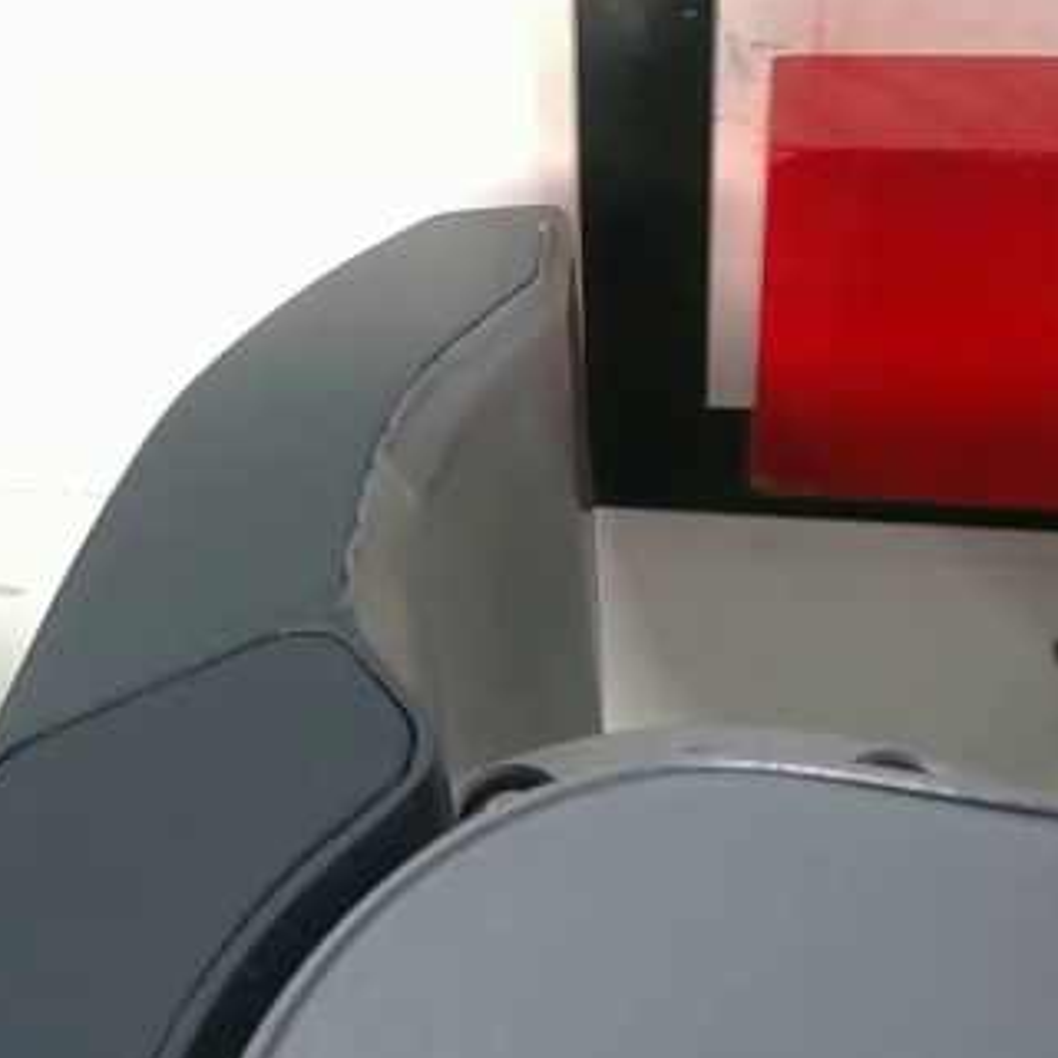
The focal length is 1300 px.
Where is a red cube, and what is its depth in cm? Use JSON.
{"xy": [967, 206], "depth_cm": 13.2}
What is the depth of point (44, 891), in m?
0.06
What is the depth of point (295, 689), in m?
0.07
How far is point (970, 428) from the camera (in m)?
0.14
